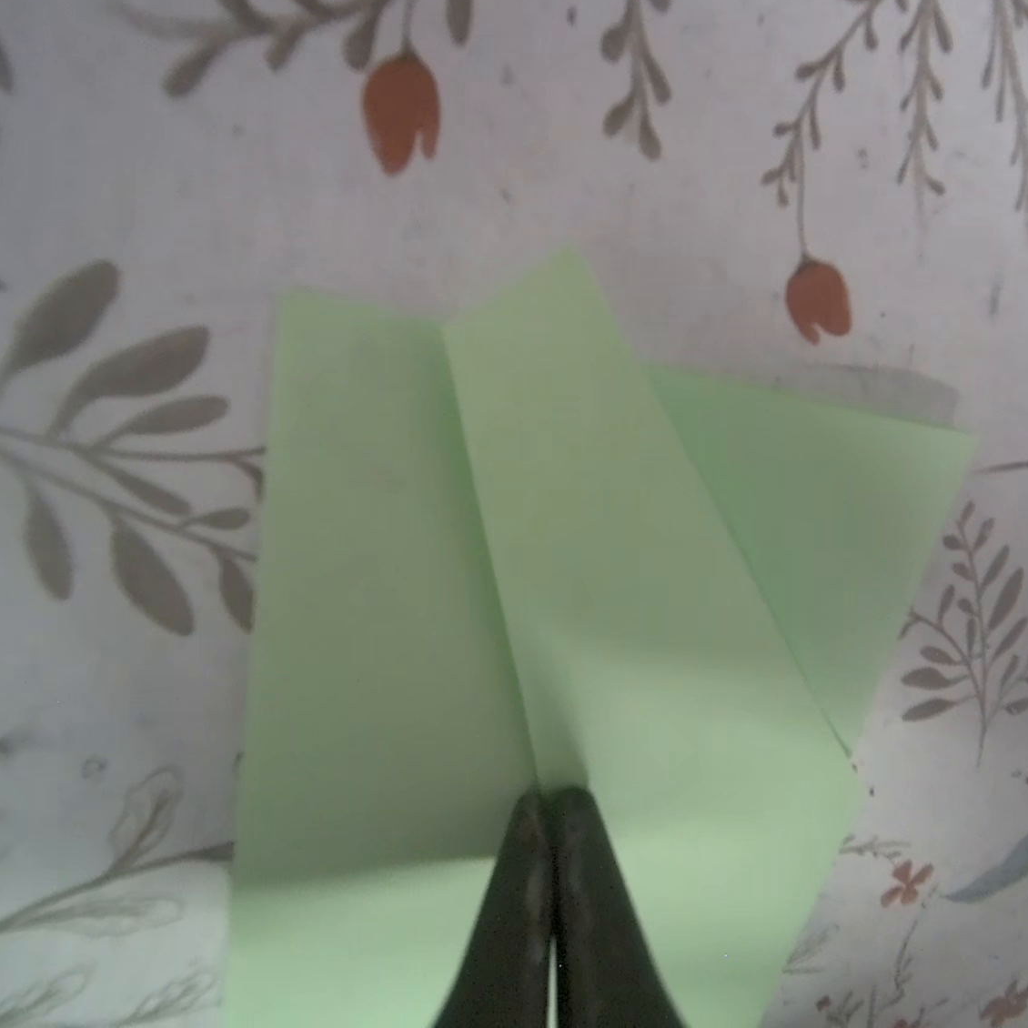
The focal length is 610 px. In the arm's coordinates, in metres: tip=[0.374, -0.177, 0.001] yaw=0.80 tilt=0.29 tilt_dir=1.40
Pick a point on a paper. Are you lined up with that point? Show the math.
Paper: pixel (540, 605)
Going straight down, the gripper lands at: (549, 814)
Offset right in the picture ≈ -0.002 m
Offset up in the picture ≈ 0.036 m
Picture right, in the arm's axes = (cos(yaw), sin(yaw)) = (cos(0.80), sin(0.80)) = (0.697, 0.717)
Picture up, in the arm's axes = (-sin(yaw), cos(yaw)) = (-0.717, 0.697)
Move = offset right · picture right + offset up · picture up = -0.002 · (0.697, 0.717) + 0.036 · (-0.717, 0.697) = (-0.027, 0.024) m
Target = tip + move = (0.374, -0.177) + (-0.027, 0.024) = (0.347, -0.153) m
Distance to move = √((-0.027)² + 0.024²) = 0.036 m
Lined up (within 0.02 m)? 0.036 ≥ 0.02, so no
